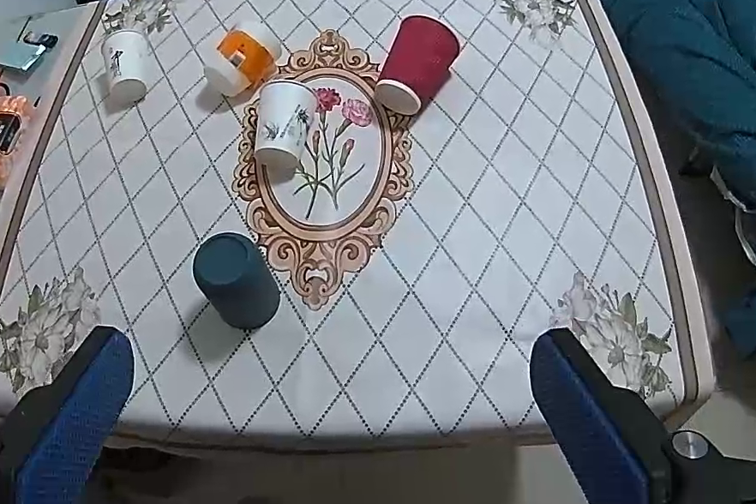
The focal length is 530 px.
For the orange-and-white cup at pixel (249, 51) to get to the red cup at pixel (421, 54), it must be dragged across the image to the right.
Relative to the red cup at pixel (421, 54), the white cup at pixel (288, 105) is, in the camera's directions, 0.161m left, 0.068m down and 0.019m back.
